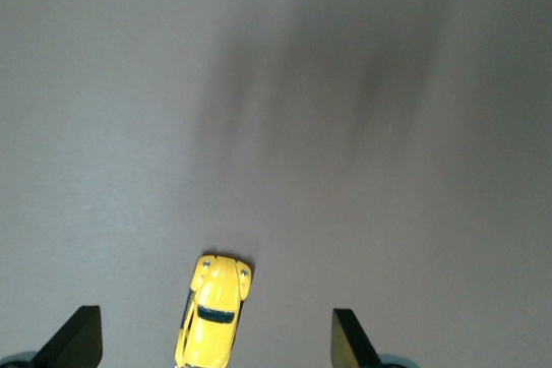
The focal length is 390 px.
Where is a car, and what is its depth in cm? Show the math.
Location: (212, 314)
Edge pixels: (184, 309), (237, 324)
Span in pixels = sqrt((237 - 184)^2 + (324 - 309)^2) = 55 px
Real span ≈ 4.5 cm
Distance from the camera = focal length * real span / span in pixels = 390 * 4.5 / 55 = 31.9 cm
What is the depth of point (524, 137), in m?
0.327
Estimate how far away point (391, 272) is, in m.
0.343
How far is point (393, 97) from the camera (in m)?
0.315
